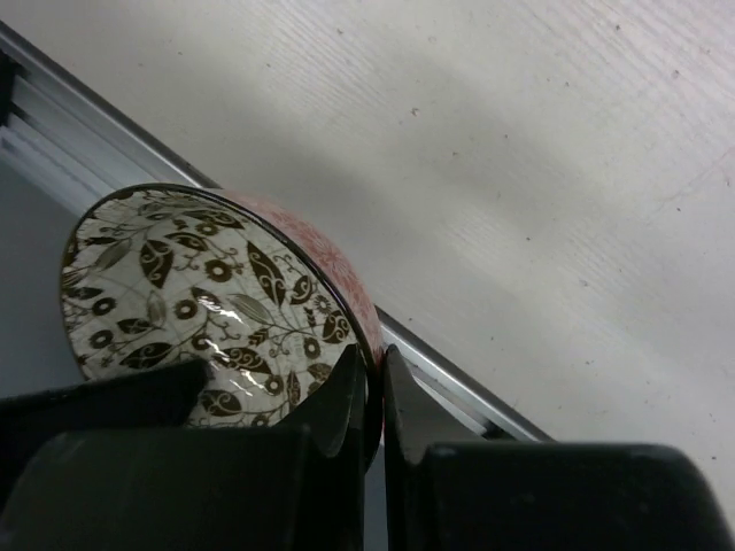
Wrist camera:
The distance from the camera to point (641, 375) comes out to 271 mm.
Relative to the camera, point (94, 295) sits at a depth of 161 mm.
The range from the camera to point (503, 249) is 262 mm.
Point (609, 266) and point (516, 48) are 126 mm apart.
Measured point to point, point (94, 295) and point (503, 249) are 203 mm apart.
Depth-wise, of point (516, 48) and point (238, 96), the nearer is point (516, 48).
